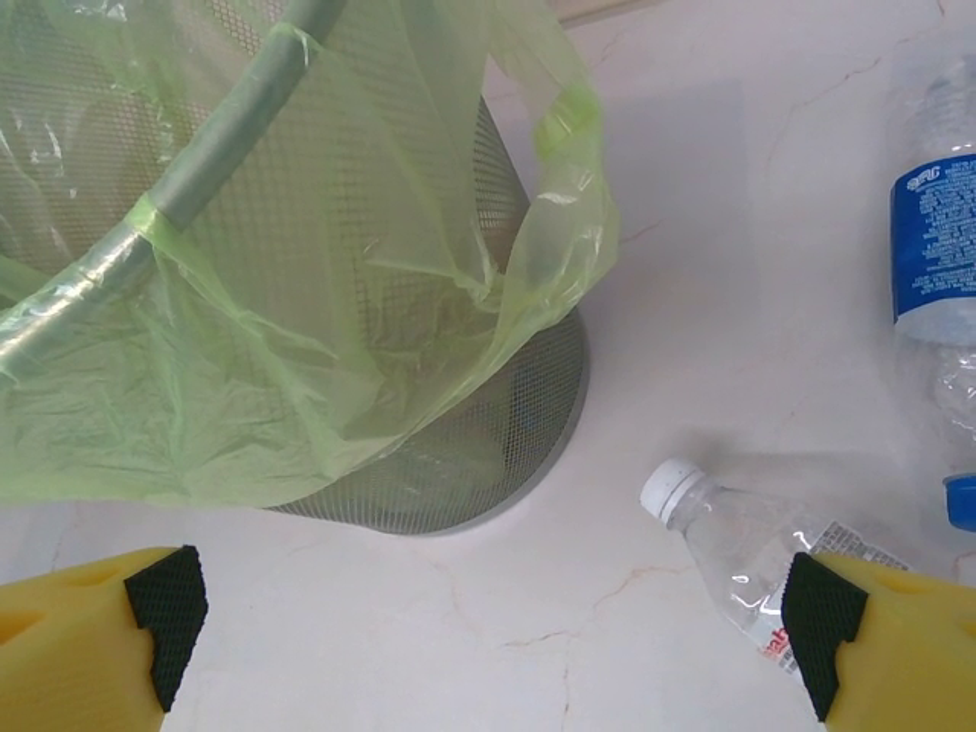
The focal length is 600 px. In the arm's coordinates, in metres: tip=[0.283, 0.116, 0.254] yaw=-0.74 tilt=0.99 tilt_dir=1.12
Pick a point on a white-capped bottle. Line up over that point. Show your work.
White-capped bottle: at (748, 565)
Spot straight below the gripper: (689, 640)
Offset right in the picture ≈ 0.034 m
Offset up in the picture ≈ 0.026 m
Picture right, in the arm's axes = (cos(yaw), sin(yaw)) = (cos(-0.74), sin(-0.74)) = (0.738, -0.674)
Picture up, in the arm's axes = (-sin(yaw), cos(yaw)) = (0.674, 0.738)
Move = offset right * picture right + offset up * picture up = 0.034 * (0.738, -0.674) + 0.026 * (0.674, 0.738) = (0.043, -0.004) m
Goal = tip + move = (0.283, 0.116) + (0.043, -0.004) = (0.326, 0.112) m
Length of the move = sqrt(0.043^2 + (-0.004)^2) = 0.043 m
Lined up already (within 0.02 m)? 0.043 >= 0.02, so no
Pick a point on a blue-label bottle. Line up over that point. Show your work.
Blue-label bottle: at (934, 244)
Spot straight below the gripper: (689, 640)
Offset right in the picture ≈ 0.138 m
Offset up in the picture ≈ 0.163 m
Picture right, in the arm's axes = (cos(yaw), sin(yaw)) = (cos(-0.74), sin(-0.74)) = (0.738, -0.674)
Picture up, in the arm's axes = (-sin(yaw), cos(yaw)) = (0.674, 0.738)
Move = offset right * picture right + offset up * picture up = 0.138 * (0.738, -0.674) + 0.163 * (0.674, 0.738) = (0.212, 0.027) m
Goal = tip + move = (0.283, 0.116) + (0.212, 0.027) = (0.495, 0.143) m
Length of the move = sqrt(0.212^2 + 0.027^2) = 0.214 m
Lined up already (within 0.02 m)? 0.214 >= 0.02, so no
